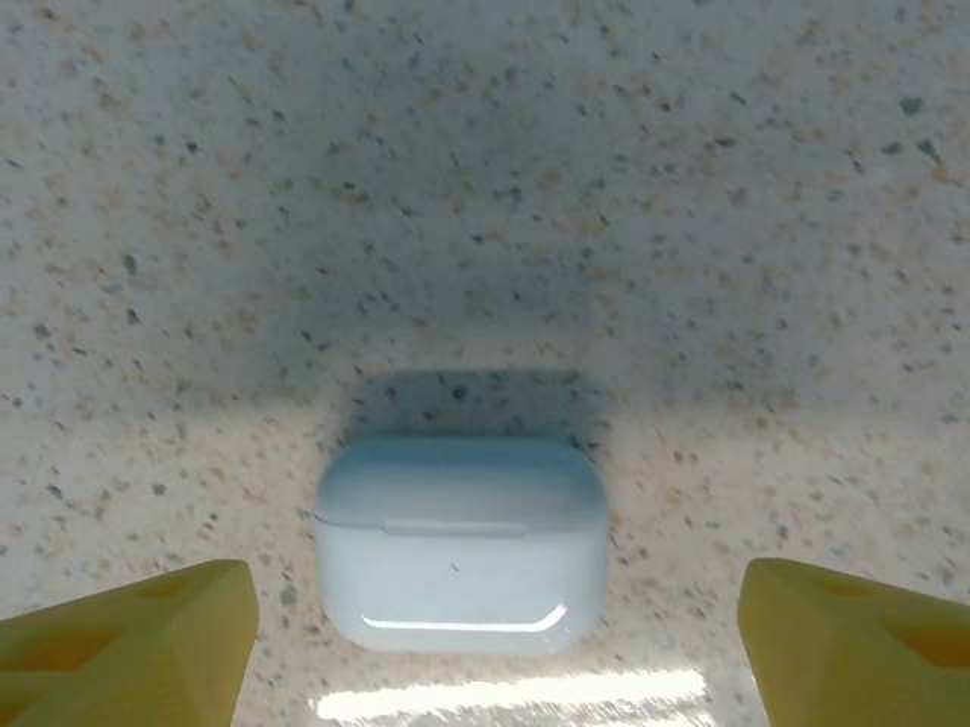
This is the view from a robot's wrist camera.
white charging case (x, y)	(464, 542)
